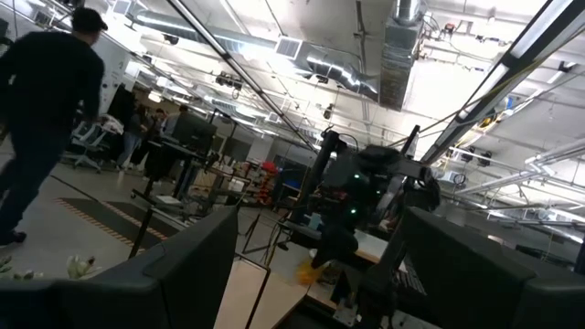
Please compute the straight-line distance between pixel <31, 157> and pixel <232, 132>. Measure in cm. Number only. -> 335
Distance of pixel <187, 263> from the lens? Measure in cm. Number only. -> 7
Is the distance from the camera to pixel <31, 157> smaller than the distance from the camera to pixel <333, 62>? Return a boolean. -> true
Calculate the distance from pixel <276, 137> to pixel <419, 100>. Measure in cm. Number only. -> 224
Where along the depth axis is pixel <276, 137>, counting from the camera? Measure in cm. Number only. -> 488
